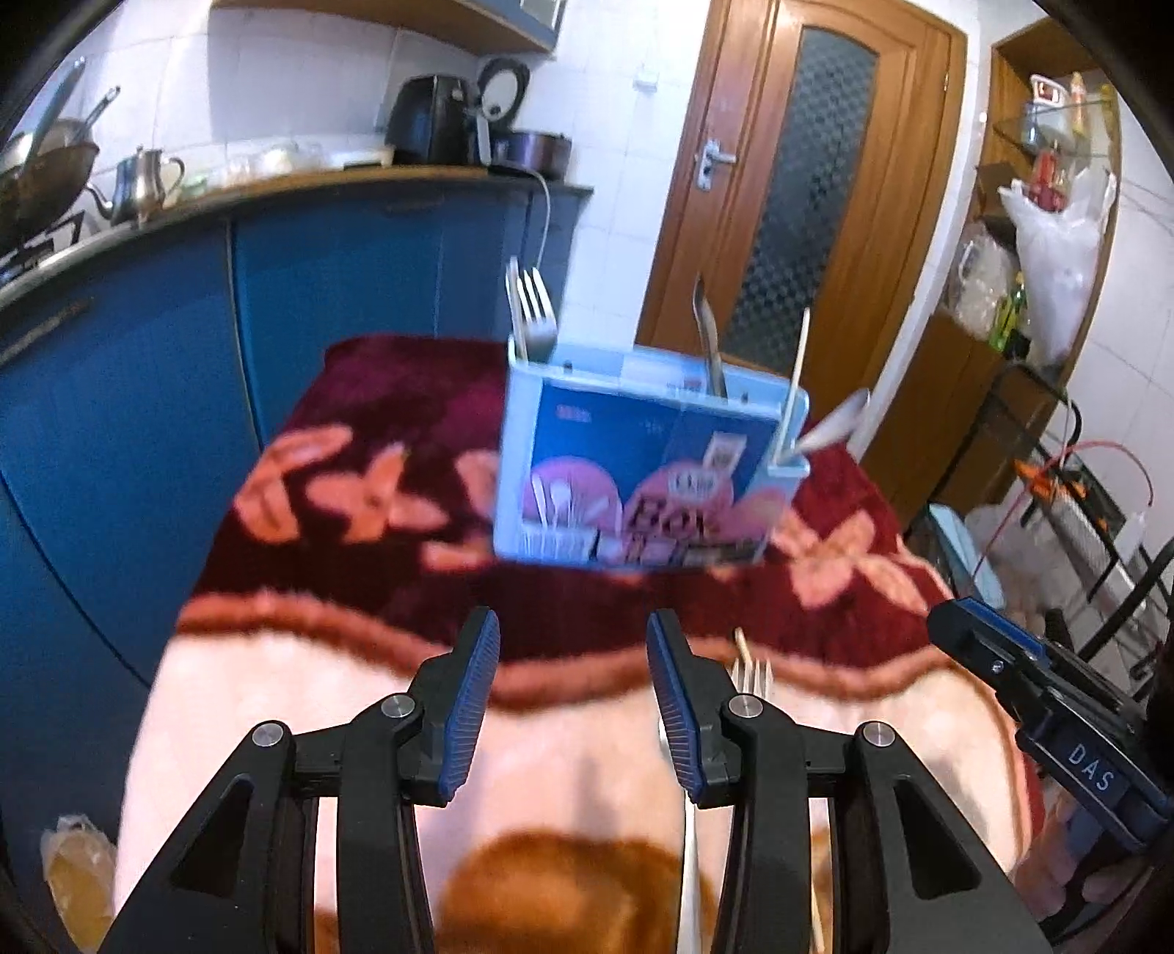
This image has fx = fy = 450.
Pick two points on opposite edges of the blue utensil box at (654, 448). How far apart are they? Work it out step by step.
Physical size: about 13.4 cm
Opposite edges: (646, 569), (662, 351)
Apparent size = sqrt((662 - 646)^2 + (569 - 351)^2) = 219 px
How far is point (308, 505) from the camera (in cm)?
27.6
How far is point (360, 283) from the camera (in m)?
0.629
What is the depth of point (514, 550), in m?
0.267
